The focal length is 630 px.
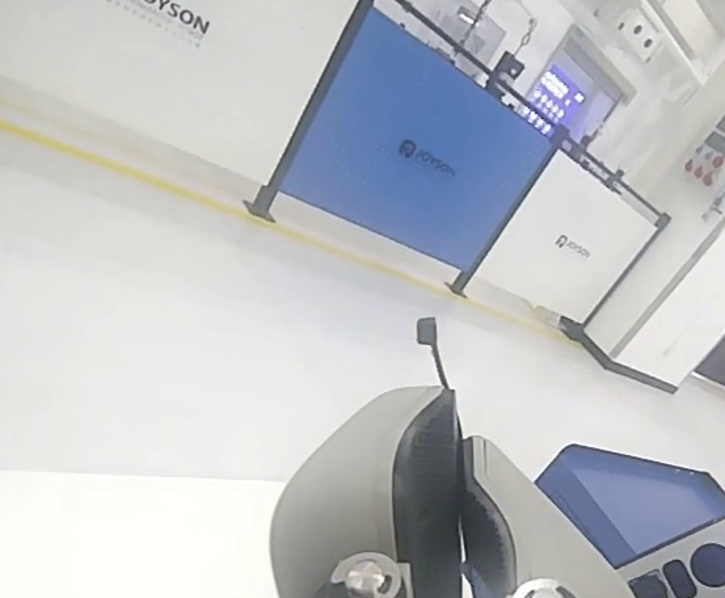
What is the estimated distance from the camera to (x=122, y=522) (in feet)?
1.638

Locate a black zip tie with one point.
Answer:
(429, 341)

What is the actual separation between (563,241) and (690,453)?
1.712 m

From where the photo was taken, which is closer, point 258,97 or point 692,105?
point 258,97

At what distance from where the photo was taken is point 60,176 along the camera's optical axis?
2.675 m

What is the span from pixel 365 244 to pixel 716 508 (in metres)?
3.190

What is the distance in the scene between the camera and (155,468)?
1.576 meters

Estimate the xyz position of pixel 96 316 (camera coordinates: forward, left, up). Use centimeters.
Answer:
(201.6, 77.7, -6.1)

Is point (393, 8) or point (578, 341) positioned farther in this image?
point (578, 341)

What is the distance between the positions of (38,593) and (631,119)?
18.774ft

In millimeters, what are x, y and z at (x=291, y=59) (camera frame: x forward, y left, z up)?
(3145, 295, 1034)

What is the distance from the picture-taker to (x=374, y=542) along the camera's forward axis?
3.63 inches

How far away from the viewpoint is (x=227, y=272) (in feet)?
8.923

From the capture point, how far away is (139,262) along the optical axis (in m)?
2.422

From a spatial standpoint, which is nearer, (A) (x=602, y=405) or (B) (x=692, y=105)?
(A) (x=602, y=405)

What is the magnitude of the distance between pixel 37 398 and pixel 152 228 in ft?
3.947

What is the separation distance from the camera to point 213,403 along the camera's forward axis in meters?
1.928

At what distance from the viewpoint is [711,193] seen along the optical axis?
427.3cm
